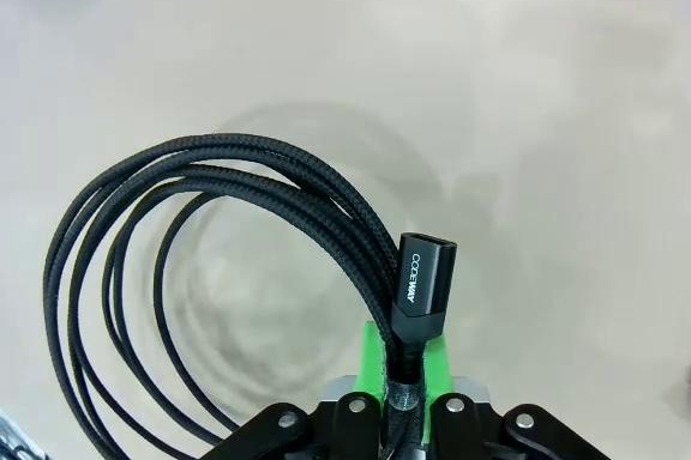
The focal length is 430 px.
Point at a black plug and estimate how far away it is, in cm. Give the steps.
Position in the image: (421, 280)
Edges: (396, 290), (448, 298)
Size in pixels = sqrt((448 - 396)^2 + (298 - 290)^2) = 53 px
Physical size: about 1.6 cm
Depth = focal length * physical size / size in pixels = 430 * 1.6 / 53 = 13.0 cm
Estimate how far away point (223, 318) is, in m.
0.20
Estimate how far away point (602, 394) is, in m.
0.21
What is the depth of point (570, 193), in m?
0.18
